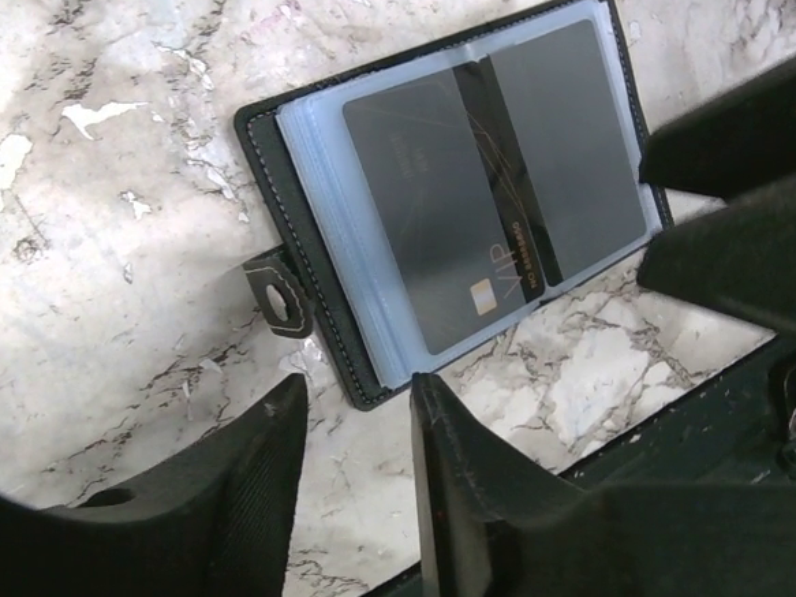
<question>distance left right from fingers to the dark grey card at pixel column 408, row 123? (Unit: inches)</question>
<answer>0.6 inches right</answer>
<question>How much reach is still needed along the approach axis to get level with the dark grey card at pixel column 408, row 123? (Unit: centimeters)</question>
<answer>Roughly 8.6 centimeters</answer>
